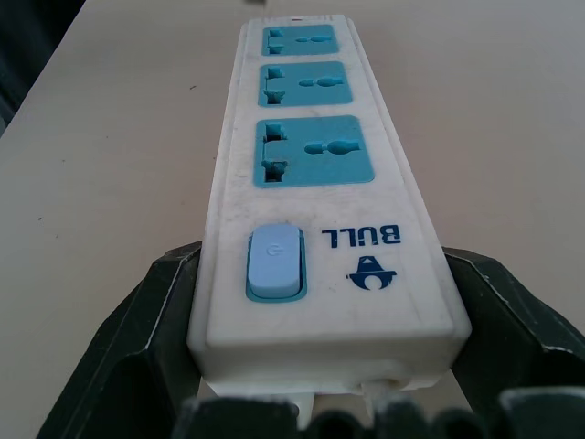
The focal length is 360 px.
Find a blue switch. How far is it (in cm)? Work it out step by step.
Pixel: (277, 246)
Endpoints: (276, 224), (276, 301)
Size in pixels = 301 - 224 = 77 px
Real size: about 1.7 cm
Distance from the camera = focal length * real size / size in pixels = 360 * 1.7 / 77 = 7.9 cm
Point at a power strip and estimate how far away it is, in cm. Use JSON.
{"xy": [325, 293], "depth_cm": 7.5}
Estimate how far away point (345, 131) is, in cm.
11.2
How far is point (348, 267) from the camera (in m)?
0.08
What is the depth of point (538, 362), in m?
0.06
